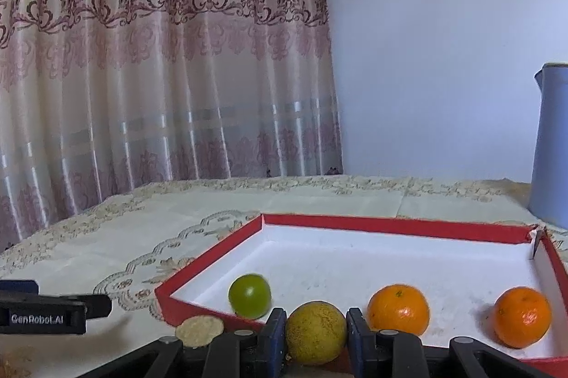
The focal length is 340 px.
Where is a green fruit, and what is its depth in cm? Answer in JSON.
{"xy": [249, 295], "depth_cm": 25.1}
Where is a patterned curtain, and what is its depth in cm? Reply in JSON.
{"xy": [135, 82], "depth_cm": 85.8}
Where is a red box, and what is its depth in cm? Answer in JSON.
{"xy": [392, 224], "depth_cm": 35.2}
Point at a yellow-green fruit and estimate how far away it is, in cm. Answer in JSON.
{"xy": [316, 332], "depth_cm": 12.1}
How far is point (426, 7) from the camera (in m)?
0.93
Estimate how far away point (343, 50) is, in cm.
122.4
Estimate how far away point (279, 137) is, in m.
1.27
